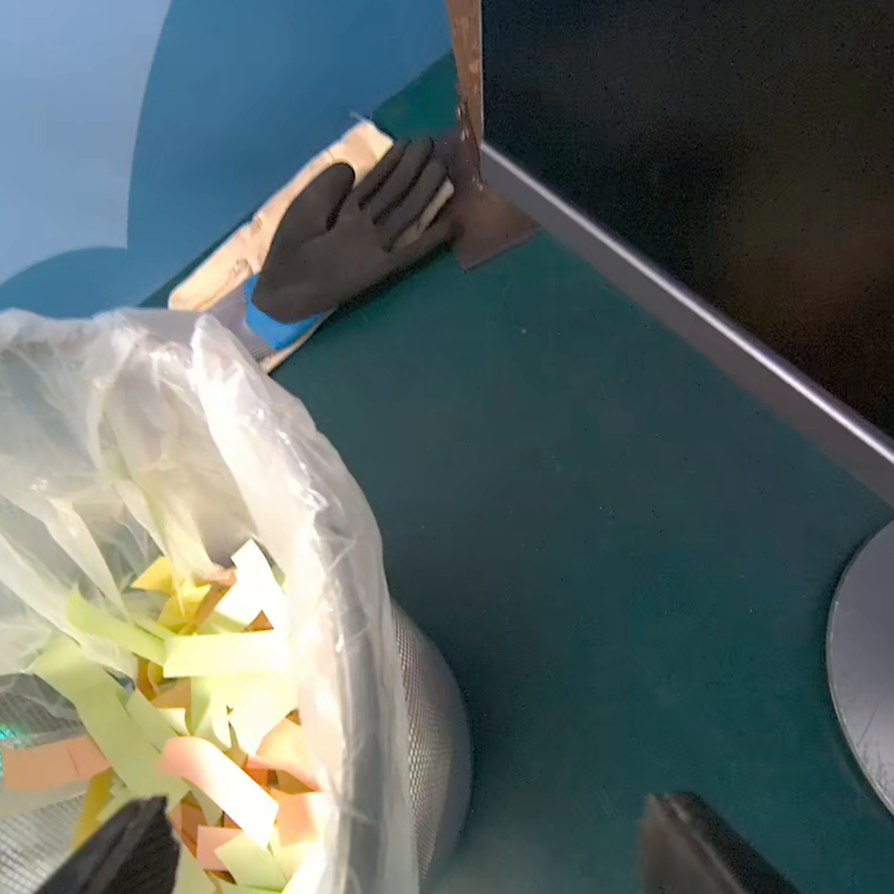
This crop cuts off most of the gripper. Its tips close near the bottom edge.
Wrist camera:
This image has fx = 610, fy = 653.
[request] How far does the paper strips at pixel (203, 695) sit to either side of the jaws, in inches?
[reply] Left 4.2 inches.
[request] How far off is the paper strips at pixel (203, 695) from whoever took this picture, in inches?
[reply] 13.1 inches.
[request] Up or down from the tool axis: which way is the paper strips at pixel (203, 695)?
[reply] Down.
